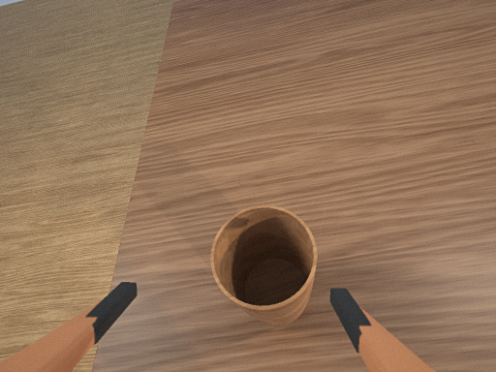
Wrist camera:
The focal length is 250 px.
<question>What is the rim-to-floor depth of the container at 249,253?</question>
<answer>roughly 0.11 m</answer>
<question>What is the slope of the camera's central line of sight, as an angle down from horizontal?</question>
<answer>roughly 54 deg</answer>
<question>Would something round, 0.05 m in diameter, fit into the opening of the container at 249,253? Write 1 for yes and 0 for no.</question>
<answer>1</answer>
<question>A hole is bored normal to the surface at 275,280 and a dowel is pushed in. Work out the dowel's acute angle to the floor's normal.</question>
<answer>roughly 0 deg</answer>
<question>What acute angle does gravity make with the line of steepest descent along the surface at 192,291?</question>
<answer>roughly 90 deg</answer>
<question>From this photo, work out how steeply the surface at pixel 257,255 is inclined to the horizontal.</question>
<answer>roughly 87 deg</answer>
